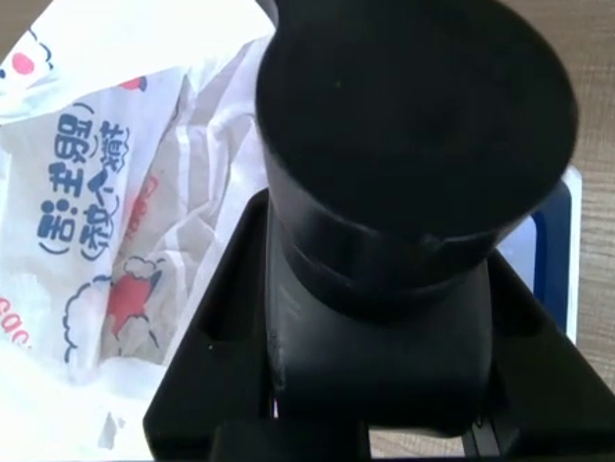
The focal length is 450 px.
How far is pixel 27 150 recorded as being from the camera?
0.32 metres

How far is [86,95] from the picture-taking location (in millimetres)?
333

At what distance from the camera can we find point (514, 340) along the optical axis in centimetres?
8.3

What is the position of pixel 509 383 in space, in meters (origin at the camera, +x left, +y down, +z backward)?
(-0.034, 0.026, -0.076)

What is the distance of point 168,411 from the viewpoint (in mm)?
70

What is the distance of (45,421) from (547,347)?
29.9 cm

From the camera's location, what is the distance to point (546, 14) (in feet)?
0.81

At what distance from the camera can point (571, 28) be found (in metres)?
0.24

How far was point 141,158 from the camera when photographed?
1.147 feet

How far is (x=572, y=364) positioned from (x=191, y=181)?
299 mm

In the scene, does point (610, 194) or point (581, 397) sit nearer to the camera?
point (581, 397)

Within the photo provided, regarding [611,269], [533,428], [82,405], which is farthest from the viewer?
[82,405]

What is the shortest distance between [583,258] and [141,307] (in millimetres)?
281

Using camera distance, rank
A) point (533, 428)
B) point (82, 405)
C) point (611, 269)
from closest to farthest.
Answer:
point (533, 428)
point (611, 269)
point (82, 405)

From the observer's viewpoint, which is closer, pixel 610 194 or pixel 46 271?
pixel 610 194

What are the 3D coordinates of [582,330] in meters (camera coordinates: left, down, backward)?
(-0.124, 0.045, -0.201)

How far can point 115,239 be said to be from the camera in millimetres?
333

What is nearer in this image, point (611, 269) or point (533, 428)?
point (533, 428)

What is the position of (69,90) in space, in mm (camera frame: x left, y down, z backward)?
(166, -98, -309)

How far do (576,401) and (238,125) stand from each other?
295mm

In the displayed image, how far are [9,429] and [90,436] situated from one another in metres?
0.05

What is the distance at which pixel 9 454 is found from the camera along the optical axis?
0.858 ft
